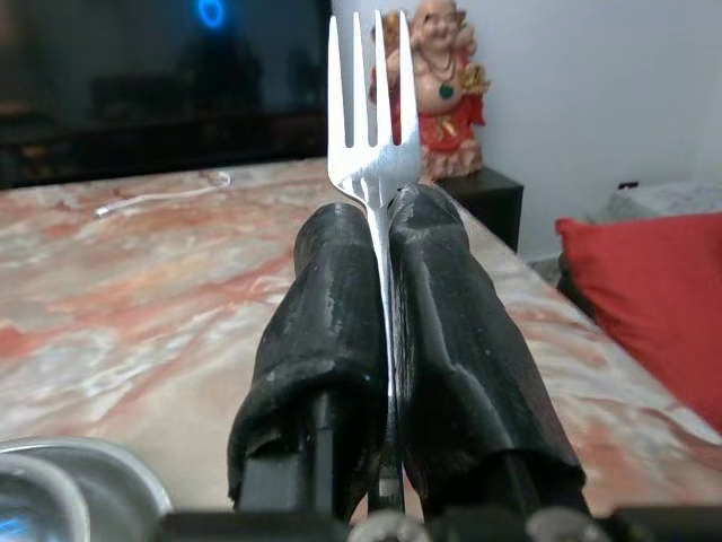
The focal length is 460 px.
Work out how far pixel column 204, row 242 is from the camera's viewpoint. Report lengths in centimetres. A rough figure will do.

~54 cm

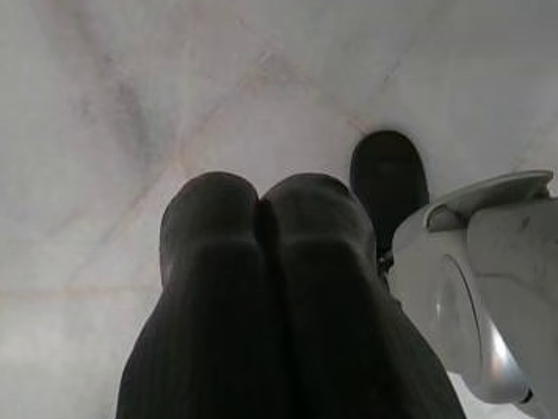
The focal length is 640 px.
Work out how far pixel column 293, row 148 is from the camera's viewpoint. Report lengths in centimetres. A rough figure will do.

~62 cm

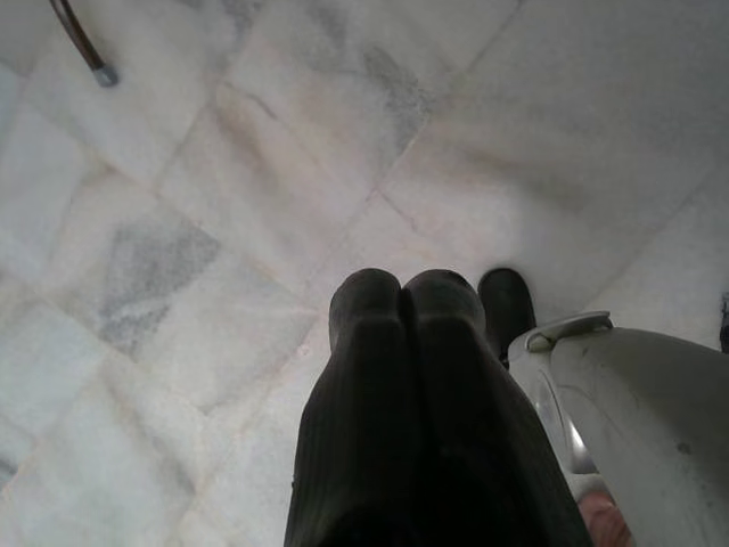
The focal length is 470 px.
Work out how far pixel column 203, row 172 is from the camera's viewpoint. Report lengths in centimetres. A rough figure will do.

~67 cm

